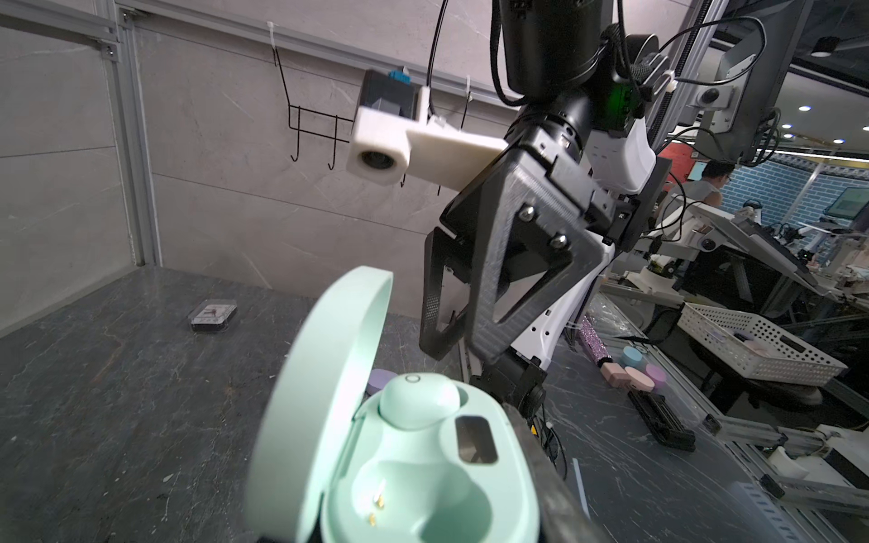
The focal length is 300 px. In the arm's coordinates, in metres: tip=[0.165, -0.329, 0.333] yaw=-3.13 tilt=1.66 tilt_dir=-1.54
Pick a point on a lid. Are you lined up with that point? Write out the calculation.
Lid: at (318, 391)
Spot straight below the gripper: (431, 432)
Error right in the picture ≈ -0.026 m
Error up in the picture ≈ -0.027 m, ignoring height (the point only appears above the landing spot because of the viewpoint)
Picture right, in the arm's axes = (cos(yaw), sin(yaw)) = (cos(-3.13), sin(-3.13)) = (-1.000, -0.012)
Picture up, in the arm's axes = (-sin(yaw), cos(yaw)) = (0.012, -1.000)
Move = error right × picture right + error up × picture up = -0.026 × (-1.000, -0.012) + (-0.027) × (0.012, -1.000) = (0.026, 0.027) m
Target = tip + move = (0.165, -0.329) + (0.026, 0.027) = (0.191, -0.302) m
Length of the move = √(0.026² + 0.027²) = 0.037 m
Lined up (within 0.02 m)? 0.037 ≥ 0.02, so no
